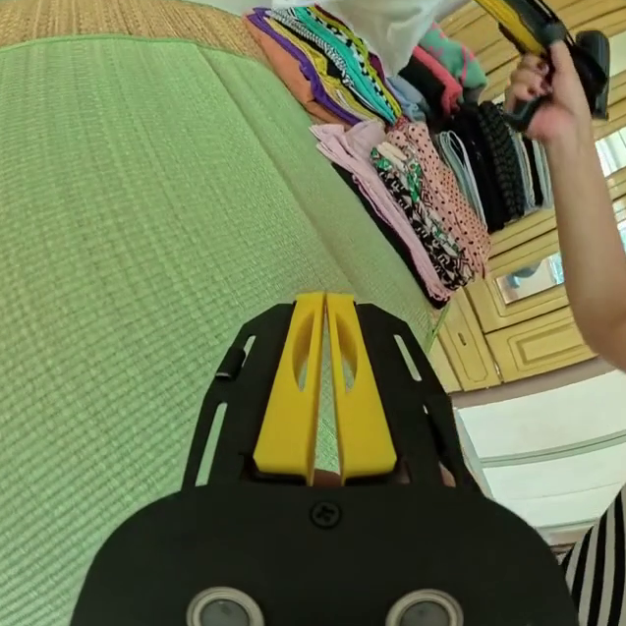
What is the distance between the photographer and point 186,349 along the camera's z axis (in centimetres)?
21.9

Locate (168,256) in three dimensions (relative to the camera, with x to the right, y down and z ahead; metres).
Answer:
(-0.133, -0.051, 0.232)

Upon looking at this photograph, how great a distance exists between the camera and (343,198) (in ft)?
1.58

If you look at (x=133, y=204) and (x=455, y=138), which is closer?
(x=133, y=204)

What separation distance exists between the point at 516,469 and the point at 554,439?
1.319ft

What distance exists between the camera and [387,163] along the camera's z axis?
481 millimetres

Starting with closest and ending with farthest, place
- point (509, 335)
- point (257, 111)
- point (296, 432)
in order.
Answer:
point (296, 432) → point (257, 111) → point (509, 335)

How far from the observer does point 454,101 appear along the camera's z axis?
2.260 feet

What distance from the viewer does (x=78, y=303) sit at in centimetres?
16.9

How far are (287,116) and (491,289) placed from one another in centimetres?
128.3

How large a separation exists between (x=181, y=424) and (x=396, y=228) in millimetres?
496

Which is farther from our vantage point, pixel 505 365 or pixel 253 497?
pixel 505 365

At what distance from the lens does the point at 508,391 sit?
138.5 cm

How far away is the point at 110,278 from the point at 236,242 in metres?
0.14

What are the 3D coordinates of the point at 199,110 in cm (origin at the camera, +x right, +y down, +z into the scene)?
(-16.6, -28.6, 31.2)

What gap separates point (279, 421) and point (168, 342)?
176 mm

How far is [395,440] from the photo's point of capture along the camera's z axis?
66 millimetres

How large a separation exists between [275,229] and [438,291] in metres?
0.38

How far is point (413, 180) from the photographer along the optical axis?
0.48m

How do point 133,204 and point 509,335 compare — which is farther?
point 509,335

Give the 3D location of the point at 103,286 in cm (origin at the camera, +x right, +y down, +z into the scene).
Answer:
(-17.0, -2.0, 18.7)

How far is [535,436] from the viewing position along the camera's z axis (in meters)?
1.33

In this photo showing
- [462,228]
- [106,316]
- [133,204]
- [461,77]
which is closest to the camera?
[106,316]
